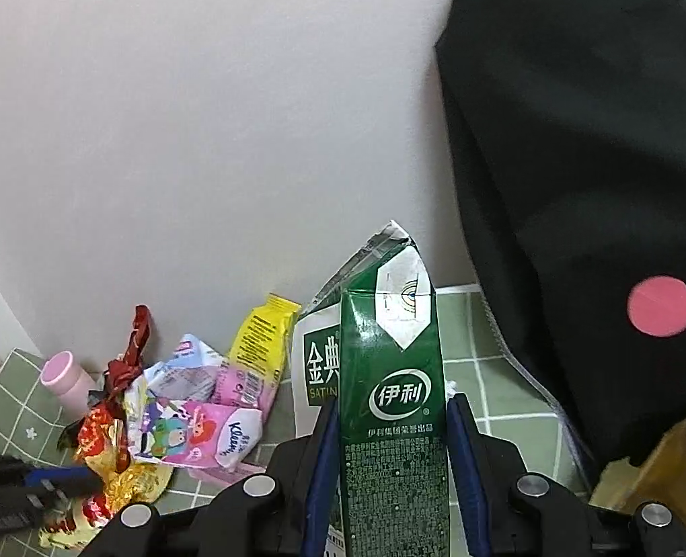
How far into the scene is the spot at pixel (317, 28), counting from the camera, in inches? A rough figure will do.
I'd estimate 9in.
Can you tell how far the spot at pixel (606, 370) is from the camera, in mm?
181mm or so.
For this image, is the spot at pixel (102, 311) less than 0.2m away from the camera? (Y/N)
N
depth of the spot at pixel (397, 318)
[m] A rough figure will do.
Maybe 0.12m.
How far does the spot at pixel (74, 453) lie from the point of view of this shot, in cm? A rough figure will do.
About 33cm from the camera.
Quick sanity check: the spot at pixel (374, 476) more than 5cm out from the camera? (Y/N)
Y
